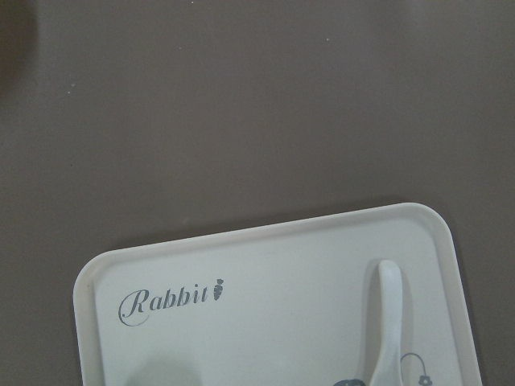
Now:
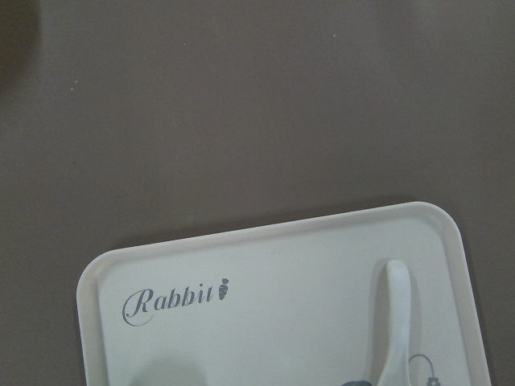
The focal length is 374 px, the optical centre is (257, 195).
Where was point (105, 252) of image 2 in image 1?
[101, 253]
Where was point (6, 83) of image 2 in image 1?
[5, 86]
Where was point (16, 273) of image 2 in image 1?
[13, 273]
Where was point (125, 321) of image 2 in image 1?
[121, 321]
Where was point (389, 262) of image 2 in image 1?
[382, 262]
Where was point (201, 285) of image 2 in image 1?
[196, 285]
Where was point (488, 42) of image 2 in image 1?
[478, 46]
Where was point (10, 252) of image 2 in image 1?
[8, 253]
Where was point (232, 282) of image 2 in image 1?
[226, 283]
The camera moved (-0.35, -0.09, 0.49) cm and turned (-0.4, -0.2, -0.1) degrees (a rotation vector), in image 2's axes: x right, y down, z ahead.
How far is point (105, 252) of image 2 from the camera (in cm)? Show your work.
In image 1: (101, 253)
Lens distortion: small
With the camera's turn undone = (101, 253) rotated by (0.4, 0.2, 0.1) degrees = (103, 250)
Shift in x = 103 - 105 = -2 px, too small to triangulate
Depth ~ 30.4 cm
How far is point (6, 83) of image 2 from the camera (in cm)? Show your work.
In image 1: (5, 86)
Lens distortion: small
With the camera's turn undone = (5, 86) rotated by (0.4, 0.2, 0.1) degrees = (7, 83)
Shift in x = 7 - 6 = 1 px, too small to triangulate
Depth ~ 31.6 cm
